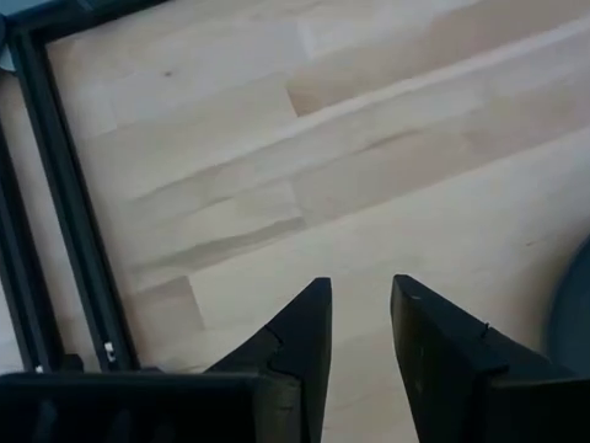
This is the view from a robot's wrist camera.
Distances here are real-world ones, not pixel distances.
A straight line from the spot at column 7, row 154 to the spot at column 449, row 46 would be 0.399 m long.
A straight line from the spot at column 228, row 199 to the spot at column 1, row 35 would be 0.237 m long.
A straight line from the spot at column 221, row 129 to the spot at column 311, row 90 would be 0.086 m long.
